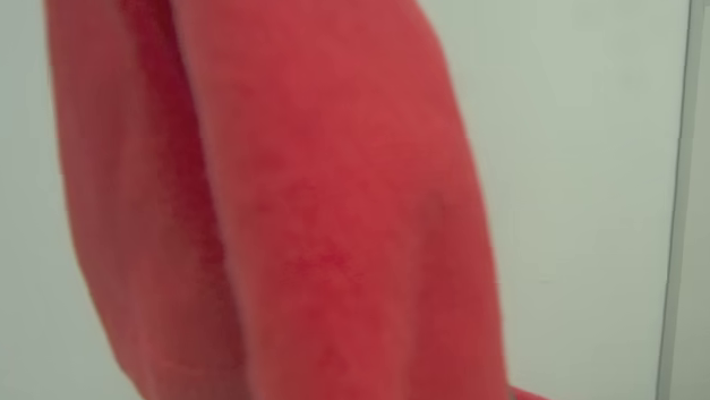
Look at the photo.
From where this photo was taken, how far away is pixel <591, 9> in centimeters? 77.2
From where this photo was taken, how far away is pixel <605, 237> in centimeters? 80.1
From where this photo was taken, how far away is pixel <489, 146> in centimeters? 69.8
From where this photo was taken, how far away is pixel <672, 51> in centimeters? 85.4
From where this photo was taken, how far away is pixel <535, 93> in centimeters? 73.7
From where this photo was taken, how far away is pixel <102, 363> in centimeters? 53.2
